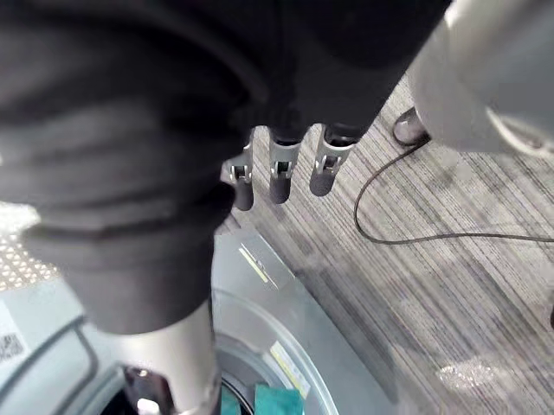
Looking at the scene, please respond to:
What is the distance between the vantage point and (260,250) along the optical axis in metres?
0.603

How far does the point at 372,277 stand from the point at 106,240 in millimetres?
602

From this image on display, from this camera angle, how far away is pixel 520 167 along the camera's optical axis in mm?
443

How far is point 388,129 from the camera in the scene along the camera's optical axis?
52.1cm

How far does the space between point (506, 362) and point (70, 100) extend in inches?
28.55

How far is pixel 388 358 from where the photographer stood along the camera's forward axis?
1.924 feet

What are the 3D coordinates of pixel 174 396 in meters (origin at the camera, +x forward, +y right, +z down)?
(0.071, -0.026, 0.049)

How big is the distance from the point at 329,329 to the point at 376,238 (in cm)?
22.7

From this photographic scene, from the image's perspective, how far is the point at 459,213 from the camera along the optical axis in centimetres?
49.0

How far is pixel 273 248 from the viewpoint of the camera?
67.0cm

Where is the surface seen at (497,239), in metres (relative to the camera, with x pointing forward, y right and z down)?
(0.471, 0.415, 0.039)

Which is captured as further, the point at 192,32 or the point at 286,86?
the point at 286,86

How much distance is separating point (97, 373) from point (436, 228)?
1.886ft

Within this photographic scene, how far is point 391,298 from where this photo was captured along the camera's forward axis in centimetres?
56.4

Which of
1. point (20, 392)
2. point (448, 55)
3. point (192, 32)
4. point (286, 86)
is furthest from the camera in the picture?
point (20, 392)

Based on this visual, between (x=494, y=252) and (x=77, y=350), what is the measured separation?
64.6 centimetres

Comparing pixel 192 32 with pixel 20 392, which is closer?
pixel 192 32

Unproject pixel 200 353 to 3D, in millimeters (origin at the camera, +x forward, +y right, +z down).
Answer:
(70, -18, 36)

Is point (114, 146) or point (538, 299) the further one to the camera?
point (538, 299)

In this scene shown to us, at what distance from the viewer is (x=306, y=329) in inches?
20.54

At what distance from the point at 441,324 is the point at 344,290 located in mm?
199

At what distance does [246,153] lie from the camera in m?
0.143

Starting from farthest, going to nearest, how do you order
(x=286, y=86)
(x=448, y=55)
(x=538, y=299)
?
1. (x=538, y=299)
2. (x=448, y=55)
3. (x=286, y=86)
